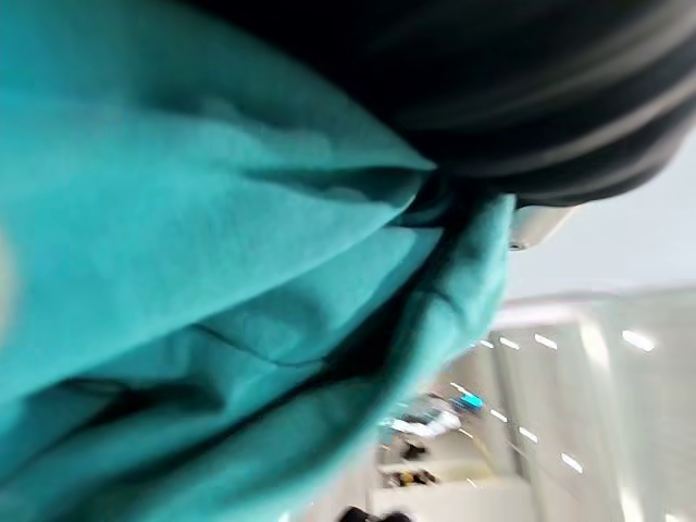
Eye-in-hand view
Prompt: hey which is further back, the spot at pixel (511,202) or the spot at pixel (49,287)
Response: the spot at pixel (511,202)

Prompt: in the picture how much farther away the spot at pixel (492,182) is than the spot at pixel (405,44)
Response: ~0.02 metres

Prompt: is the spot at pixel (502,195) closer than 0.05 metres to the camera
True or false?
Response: false

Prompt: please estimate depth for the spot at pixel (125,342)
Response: ~0.05 metres

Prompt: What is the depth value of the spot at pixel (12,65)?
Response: ~0.04 metres

